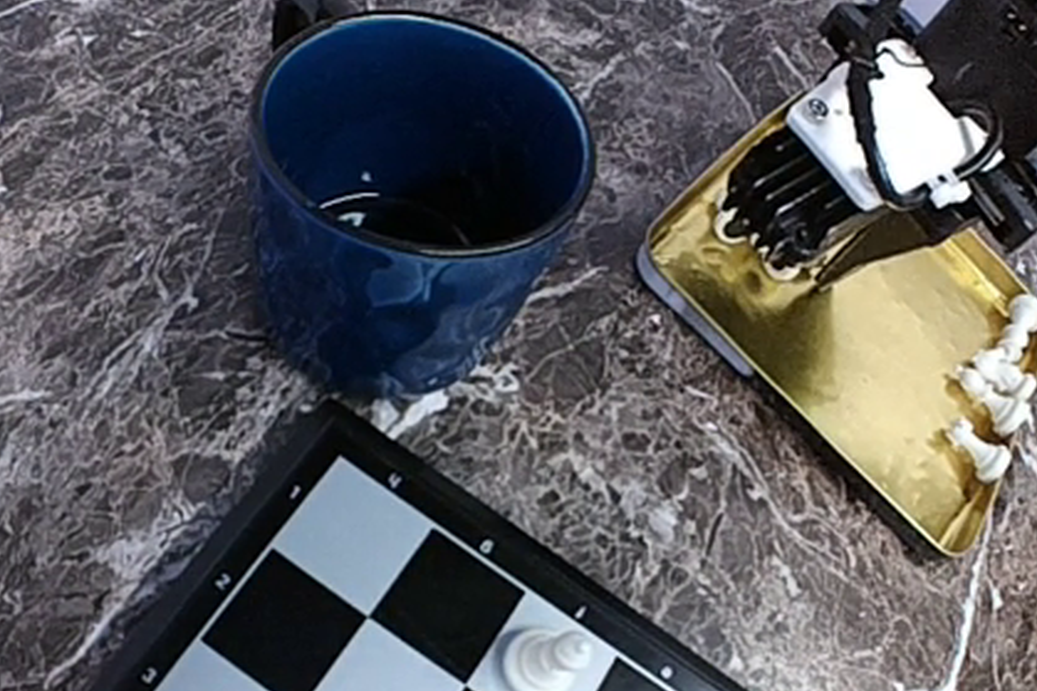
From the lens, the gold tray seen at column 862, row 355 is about 31.1 cm away.
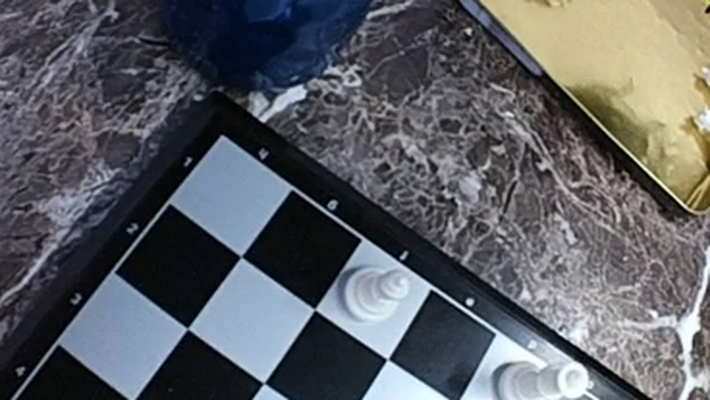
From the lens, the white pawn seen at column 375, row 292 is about 22.5 cm away.
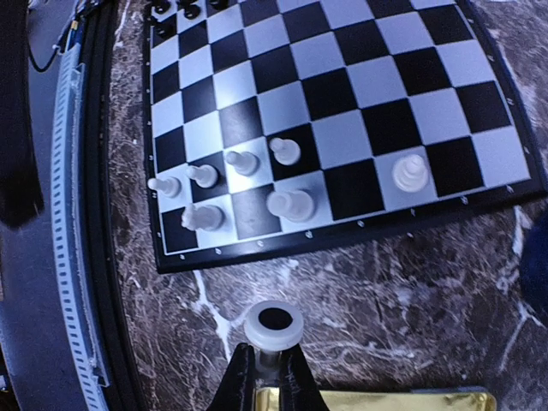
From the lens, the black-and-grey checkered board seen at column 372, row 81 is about 16.4 cm away.
